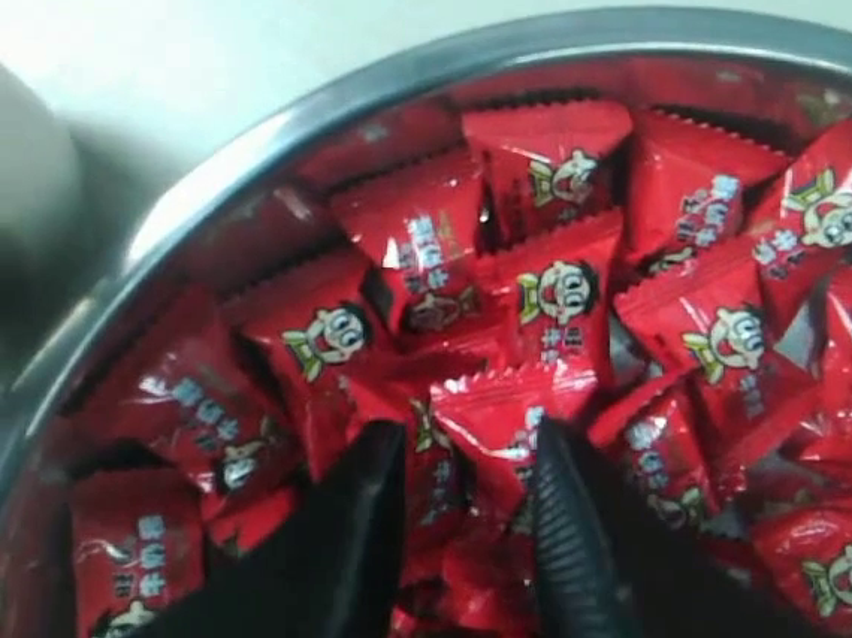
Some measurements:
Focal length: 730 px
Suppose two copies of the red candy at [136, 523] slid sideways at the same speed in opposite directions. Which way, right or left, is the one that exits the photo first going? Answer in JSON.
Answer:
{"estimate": "left"}
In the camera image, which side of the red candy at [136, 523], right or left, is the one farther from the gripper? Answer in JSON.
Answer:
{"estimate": "left"}
